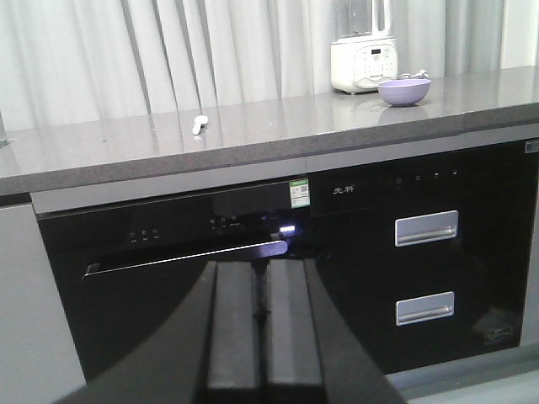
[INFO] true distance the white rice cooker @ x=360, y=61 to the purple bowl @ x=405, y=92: 32.2 centimetres
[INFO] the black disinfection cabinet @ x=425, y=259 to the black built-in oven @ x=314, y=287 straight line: 108.3 centimetres
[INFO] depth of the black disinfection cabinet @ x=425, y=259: 108.1 centimetres
